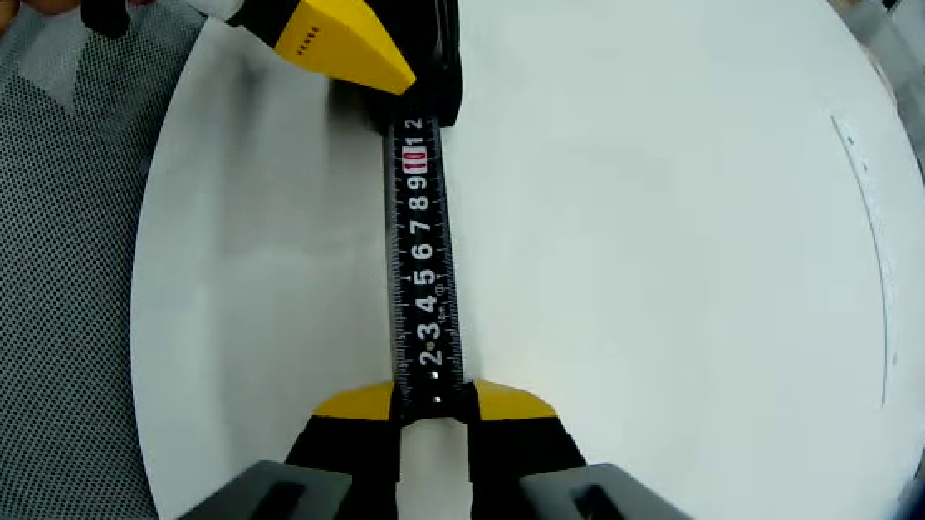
The image puts the tape measure at a depth of 11.2 centimeters.
The tape measure has a width of 2.3 centimeters.
